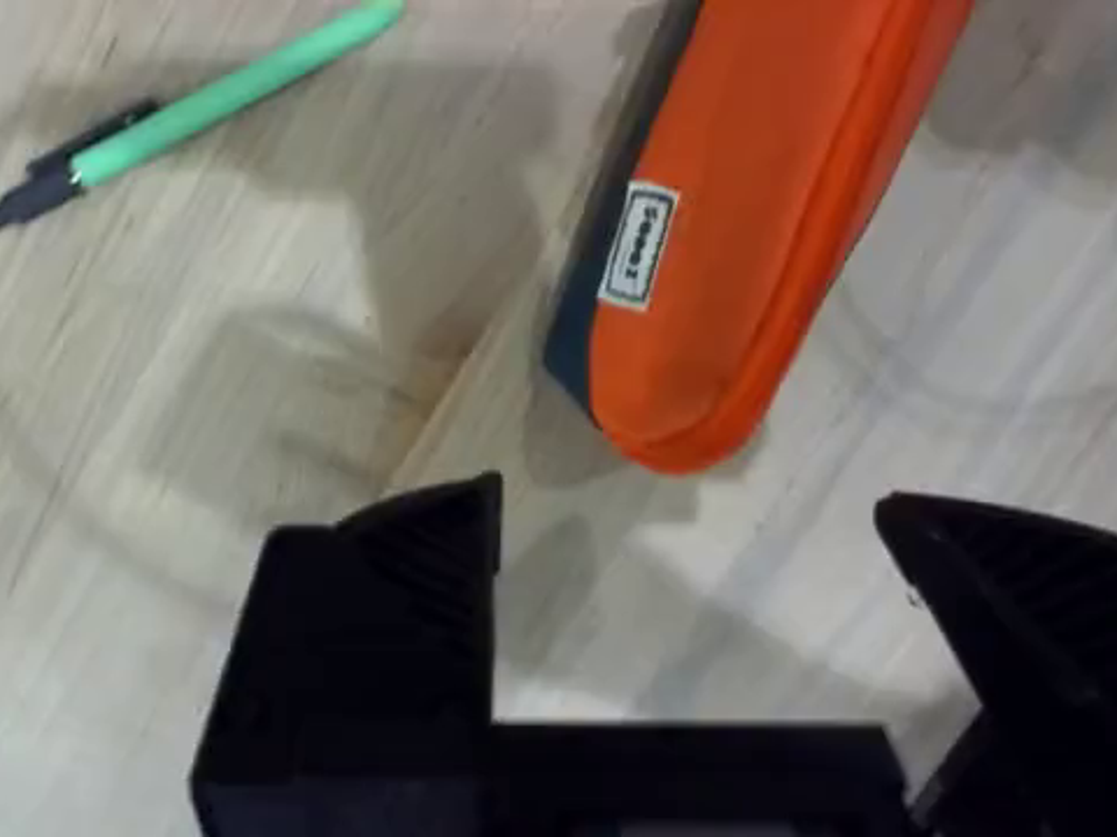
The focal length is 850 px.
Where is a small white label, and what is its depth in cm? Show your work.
Pixel: (643, 242)
Endpoints: (620, 304), (655, 186)
Size in pixels = √((655 - 620)² + (304 - 186)²) = 123 px
True size ≈ 3.7 cm
Distance from the camera = focal length · true size / size in pixels = 850 · 3.7 / 123 = 25.6 cm
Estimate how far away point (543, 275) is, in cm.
30.0
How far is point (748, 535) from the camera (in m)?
0.341
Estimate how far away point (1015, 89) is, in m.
0.318
